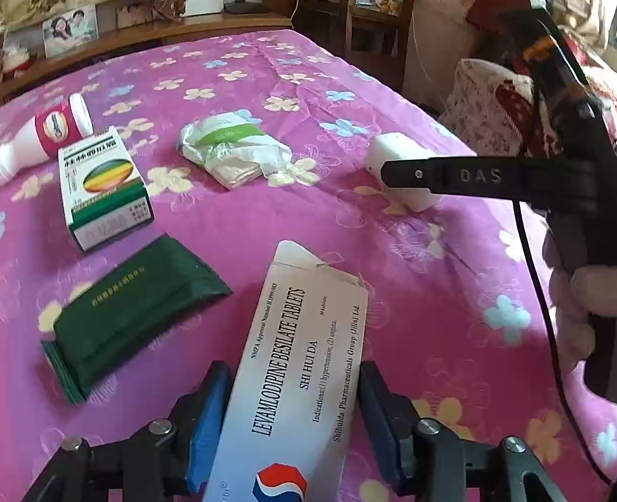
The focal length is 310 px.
How far is point x=412, y=346 from me, looking through this camera in millimetres? Number only.
Answer:
142
Could you work out the distance between the flat grey-white cardboard tablet box located at x=291, y=397 and point x=421, y=162 in millimetres? Number only.
Answer:
148
Range to point x=549, y=351 in millimetres? Number only.
Answer:
152
